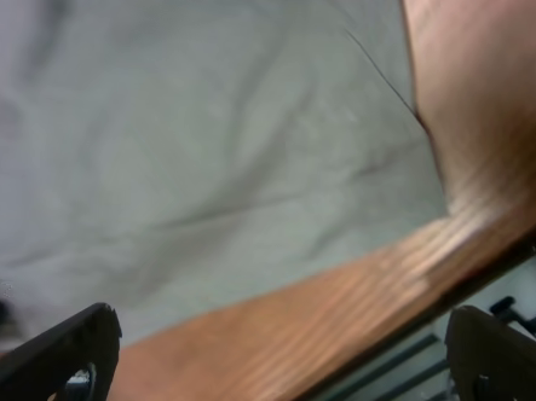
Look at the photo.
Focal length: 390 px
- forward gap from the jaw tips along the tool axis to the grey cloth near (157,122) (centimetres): 22.4
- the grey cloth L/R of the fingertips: left
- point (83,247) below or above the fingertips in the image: above
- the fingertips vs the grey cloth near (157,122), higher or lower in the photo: lower
